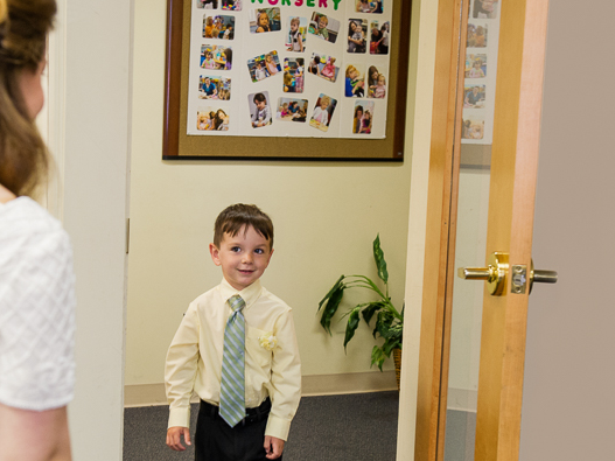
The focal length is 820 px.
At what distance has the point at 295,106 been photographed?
3.74 meters

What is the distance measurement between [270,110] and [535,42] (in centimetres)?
225

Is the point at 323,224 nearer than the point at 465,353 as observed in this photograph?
No

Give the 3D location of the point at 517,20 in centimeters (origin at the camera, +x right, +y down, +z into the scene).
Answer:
(38, -38, 155)

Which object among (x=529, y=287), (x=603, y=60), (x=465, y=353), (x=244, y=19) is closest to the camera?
(x=529, y=287)

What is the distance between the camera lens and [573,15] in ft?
7.44

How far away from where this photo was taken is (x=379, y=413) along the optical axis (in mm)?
3815

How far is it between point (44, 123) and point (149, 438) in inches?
78.0

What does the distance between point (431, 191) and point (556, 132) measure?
439 millimetres

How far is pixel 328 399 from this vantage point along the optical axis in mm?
3968

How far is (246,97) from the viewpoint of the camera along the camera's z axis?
364 cm

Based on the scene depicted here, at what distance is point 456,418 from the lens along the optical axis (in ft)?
6.39

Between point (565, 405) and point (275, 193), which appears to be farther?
point (275, 193)

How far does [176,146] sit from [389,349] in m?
1.42

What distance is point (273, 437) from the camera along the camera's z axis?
2063mm

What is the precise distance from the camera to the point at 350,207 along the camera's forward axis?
3946 mm

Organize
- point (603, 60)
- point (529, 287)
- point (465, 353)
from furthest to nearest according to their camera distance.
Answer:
point (603, 60) > point (465, 353) > point (529, 287)

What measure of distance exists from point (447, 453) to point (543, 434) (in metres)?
0.51

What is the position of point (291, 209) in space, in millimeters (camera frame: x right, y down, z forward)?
(-78, -97, 3827)

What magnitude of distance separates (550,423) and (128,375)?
1.93 m

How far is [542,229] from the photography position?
232cm

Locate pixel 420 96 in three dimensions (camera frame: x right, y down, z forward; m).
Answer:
(0.30, -0.36, 2.25)

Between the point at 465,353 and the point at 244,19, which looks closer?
the point at 465,353
